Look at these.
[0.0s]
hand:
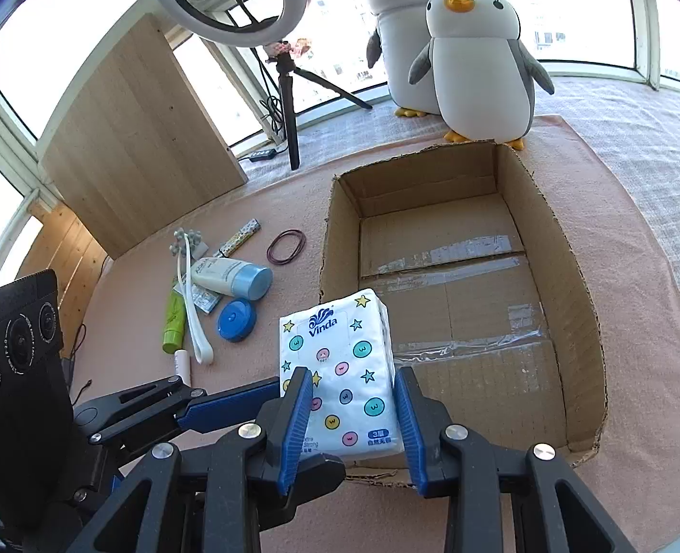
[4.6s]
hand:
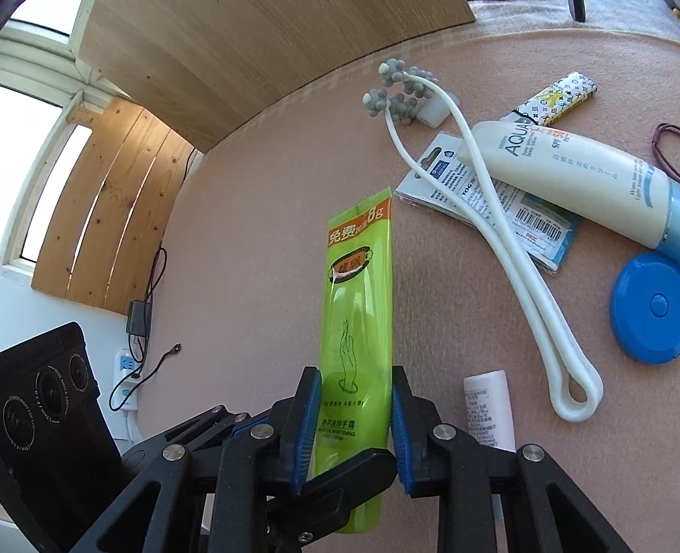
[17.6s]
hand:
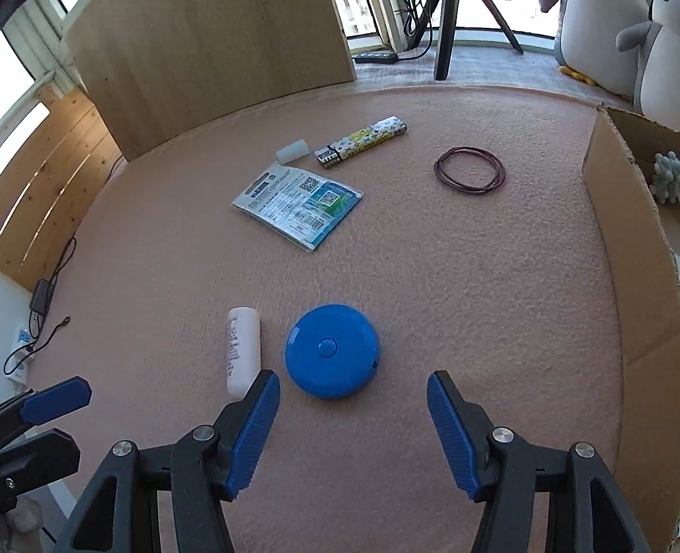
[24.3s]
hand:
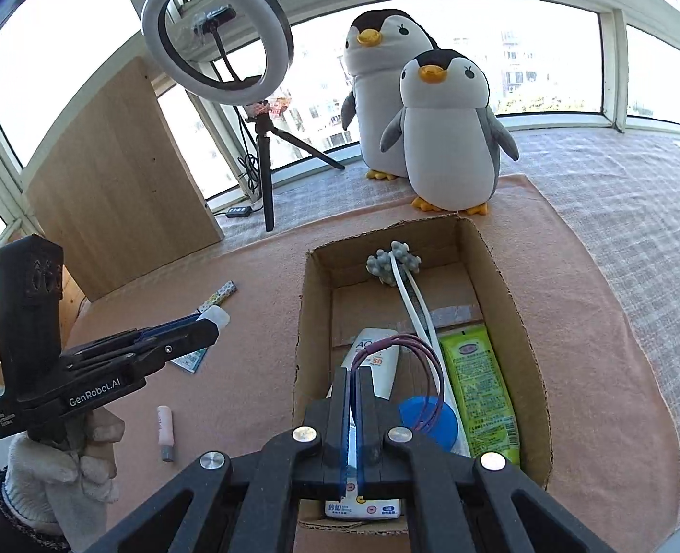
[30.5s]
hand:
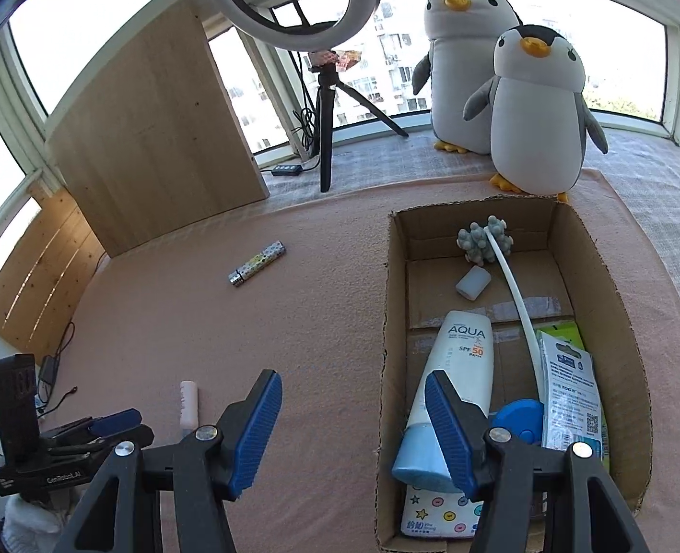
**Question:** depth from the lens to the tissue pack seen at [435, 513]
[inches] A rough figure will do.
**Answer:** About 5 inches

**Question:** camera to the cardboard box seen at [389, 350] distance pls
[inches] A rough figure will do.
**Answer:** About 7 inches

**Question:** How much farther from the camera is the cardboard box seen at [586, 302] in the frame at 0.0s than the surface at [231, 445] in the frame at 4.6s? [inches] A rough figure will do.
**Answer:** 2 inches

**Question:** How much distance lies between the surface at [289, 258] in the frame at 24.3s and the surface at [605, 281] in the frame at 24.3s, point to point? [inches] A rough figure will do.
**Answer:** About 16 inches

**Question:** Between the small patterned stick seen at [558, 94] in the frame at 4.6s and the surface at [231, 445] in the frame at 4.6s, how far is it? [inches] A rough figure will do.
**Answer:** About 9 inches

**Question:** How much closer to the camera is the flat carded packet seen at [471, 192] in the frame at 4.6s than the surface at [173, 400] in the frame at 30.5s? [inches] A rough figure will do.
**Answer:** 5 inches

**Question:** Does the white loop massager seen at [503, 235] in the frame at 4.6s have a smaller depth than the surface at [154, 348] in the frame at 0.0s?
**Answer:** Yes

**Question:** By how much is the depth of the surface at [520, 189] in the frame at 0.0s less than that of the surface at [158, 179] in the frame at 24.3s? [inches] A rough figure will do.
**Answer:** 10 inches

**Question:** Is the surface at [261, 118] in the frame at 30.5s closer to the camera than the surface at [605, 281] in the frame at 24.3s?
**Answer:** No

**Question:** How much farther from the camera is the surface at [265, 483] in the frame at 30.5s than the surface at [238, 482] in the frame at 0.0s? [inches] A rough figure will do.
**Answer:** 6 inches

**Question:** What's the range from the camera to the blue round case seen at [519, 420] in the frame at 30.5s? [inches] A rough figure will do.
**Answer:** About 5 inches

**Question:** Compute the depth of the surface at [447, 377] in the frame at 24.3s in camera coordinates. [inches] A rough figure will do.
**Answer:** About 8 inches

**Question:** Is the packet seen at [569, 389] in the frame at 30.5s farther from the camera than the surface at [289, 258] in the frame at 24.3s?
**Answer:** No

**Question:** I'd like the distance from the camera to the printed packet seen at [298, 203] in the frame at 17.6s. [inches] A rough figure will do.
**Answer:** About 9 inches

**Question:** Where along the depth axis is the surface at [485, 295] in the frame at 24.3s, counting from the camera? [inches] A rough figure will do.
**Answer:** About 10 inches

